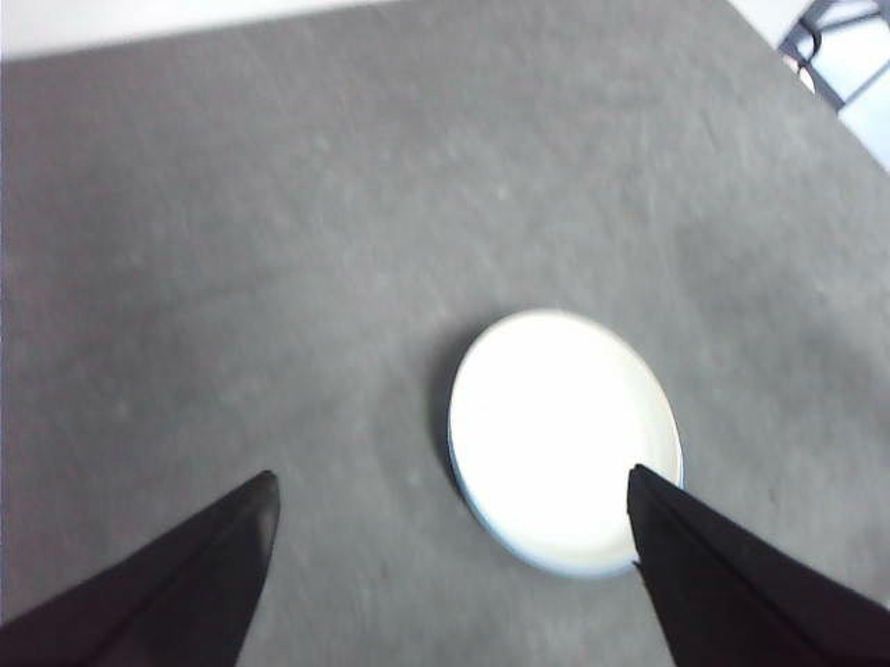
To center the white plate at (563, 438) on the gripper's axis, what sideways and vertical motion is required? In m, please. 0.089m right; 0.192m down.
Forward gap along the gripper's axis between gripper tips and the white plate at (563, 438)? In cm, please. 35.4cm.
